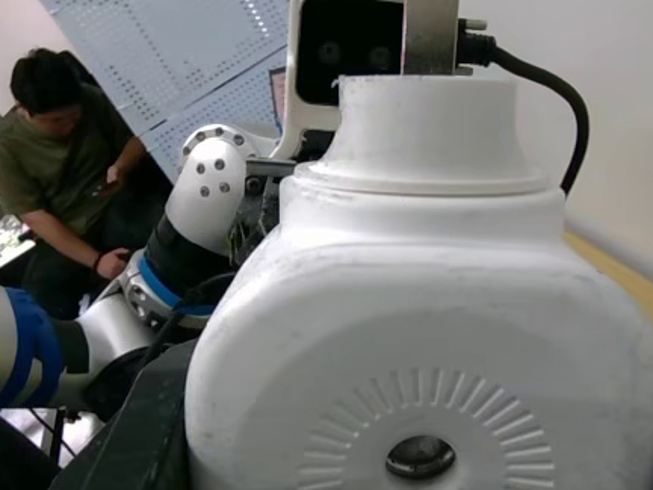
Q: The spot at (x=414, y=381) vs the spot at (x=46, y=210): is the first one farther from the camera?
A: no
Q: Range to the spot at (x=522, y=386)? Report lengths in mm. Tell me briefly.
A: Roughly 65 mm from the viewpoint.
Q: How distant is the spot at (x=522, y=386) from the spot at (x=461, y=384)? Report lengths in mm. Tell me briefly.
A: Just about 7 mm.
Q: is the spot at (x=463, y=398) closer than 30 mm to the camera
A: no
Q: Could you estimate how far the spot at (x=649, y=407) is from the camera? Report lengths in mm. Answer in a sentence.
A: I'd say 65 mm.
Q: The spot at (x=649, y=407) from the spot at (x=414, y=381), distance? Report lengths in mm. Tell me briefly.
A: approx 28 mm
